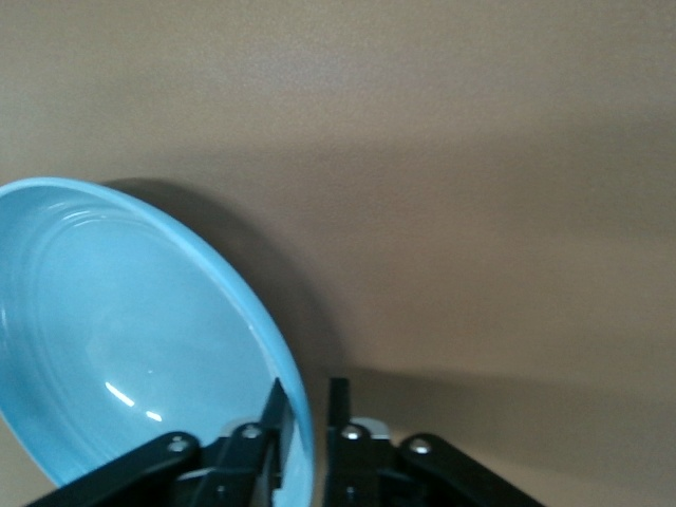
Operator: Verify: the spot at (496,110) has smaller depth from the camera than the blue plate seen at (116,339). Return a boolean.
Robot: True
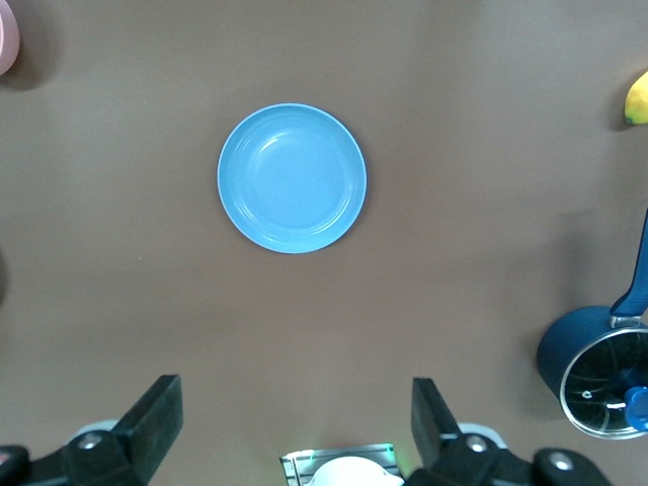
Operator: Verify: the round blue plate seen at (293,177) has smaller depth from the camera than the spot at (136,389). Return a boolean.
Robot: True
